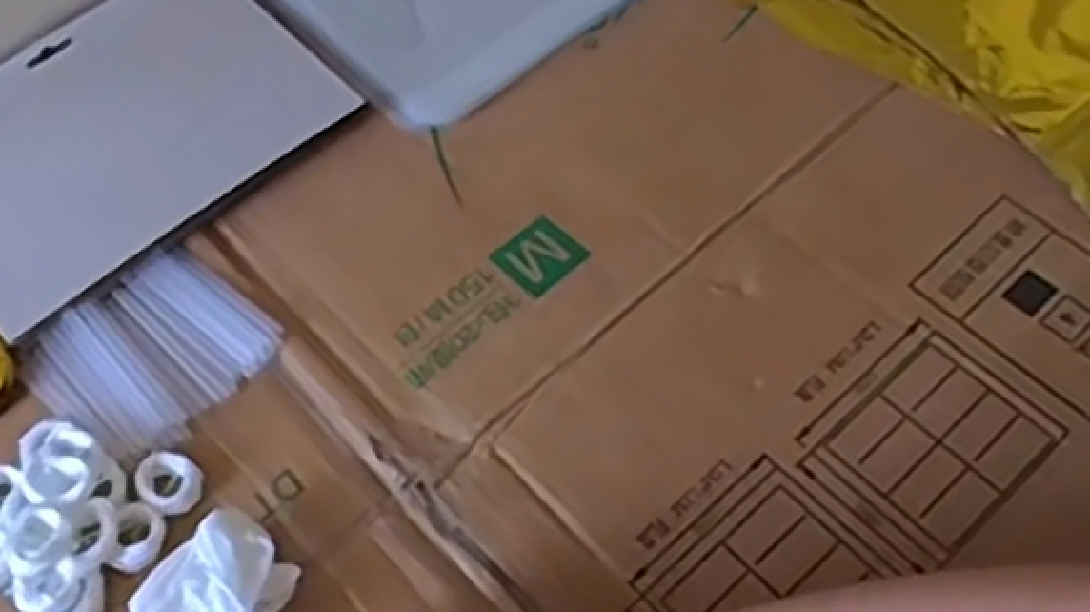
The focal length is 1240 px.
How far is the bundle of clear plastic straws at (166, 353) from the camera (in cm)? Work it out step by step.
Endpoints: (58, 417), (219, 275)
Actual span ≈ 9.2 cm
Span in pixels = √((219 - 58)² + (417 - 275)²) = 215 px
Distance from the camera = focal length · actual span / span in pixels = 1240 · 9.2 / 215 = 53.1 cm
